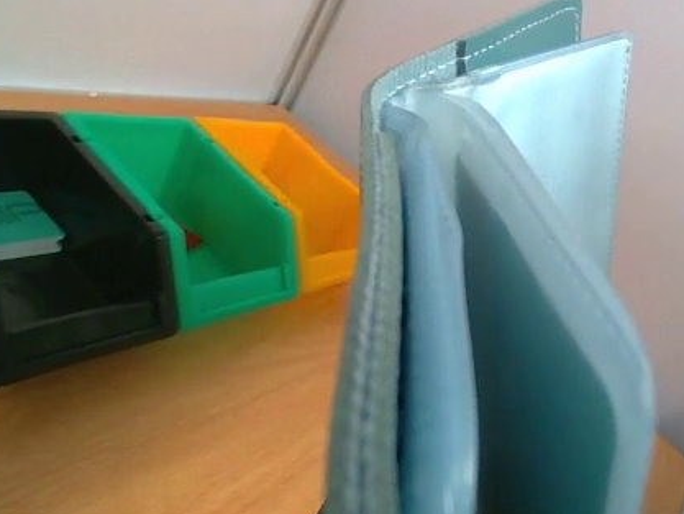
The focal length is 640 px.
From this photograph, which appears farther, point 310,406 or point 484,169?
point 310,406

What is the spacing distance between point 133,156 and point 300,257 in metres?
0.16

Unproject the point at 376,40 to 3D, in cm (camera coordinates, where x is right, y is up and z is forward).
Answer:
(4.7, 28.8, 86.6)

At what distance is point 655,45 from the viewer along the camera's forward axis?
66.3cm

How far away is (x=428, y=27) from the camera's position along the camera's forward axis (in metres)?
0.82

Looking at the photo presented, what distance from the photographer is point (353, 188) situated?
0.62 m

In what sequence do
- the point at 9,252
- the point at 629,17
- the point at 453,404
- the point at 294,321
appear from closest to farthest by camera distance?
the point at 453,404 < the point at 9,252 < the point at 294,321 < the point at 629,17

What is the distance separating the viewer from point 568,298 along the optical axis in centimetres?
6.7

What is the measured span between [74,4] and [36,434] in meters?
0.46

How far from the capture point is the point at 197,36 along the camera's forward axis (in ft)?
2.58

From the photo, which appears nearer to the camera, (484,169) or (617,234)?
(484,169)

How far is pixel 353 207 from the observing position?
62.1cm

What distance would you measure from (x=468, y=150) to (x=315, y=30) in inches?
34.38

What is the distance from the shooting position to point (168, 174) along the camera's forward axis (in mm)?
576

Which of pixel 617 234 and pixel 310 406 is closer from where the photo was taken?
pixel 310 406

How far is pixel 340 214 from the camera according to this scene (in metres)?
0.63

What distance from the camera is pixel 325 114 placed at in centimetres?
93.0

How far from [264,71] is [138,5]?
9.23 inches

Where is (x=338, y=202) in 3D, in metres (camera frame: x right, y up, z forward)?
(-0.002, 0.052, 0.629)

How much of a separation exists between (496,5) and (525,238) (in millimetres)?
768

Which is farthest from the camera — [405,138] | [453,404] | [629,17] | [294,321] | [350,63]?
[350,63]

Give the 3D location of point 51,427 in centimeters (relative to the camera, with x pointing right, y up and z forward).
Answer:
(-16.2, -9.6, 36.7)

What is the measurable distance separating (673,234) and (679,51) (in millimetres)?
191
